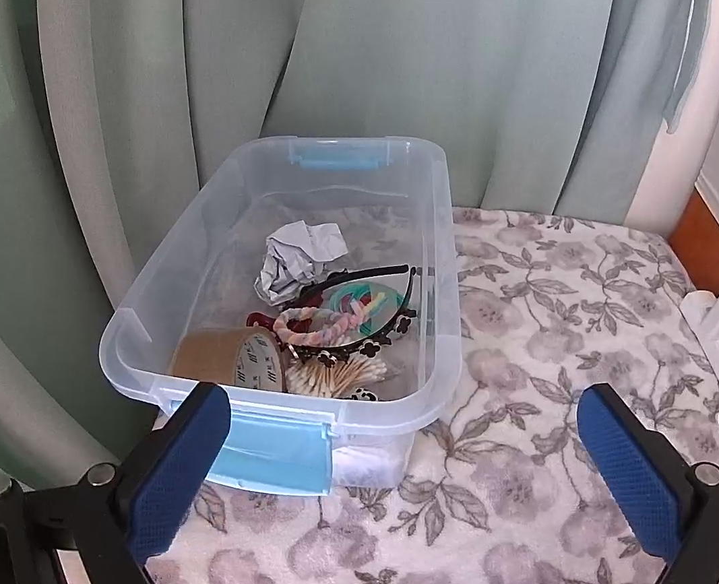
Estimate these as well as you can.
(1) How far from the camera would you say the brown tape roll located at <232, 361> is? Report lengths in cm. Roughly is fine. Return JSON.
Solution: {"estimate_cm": 27}
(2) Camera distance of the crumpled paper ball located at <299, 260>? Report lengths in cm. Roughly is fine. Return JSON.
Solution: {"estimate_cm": 40}
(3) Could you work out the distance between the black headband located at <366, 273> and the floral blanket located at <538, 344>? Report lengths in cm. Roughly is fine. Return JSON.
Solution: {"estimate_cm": 19}
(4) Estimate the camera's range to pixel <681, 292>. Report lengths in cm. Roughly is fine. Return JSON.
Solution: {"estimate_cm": 43}
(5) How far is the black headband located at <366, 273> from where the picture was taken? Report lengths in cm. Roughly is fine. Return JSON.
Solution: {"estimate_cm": 43}
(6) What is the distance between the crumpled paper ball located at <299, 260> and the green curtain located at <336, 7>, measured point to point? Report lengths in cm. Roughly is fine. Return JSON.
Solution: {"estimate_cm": 26}
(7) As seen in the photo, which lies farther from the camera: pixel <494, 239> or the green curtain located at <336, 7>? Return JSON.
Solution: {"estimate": "pixel <494, 239>"}
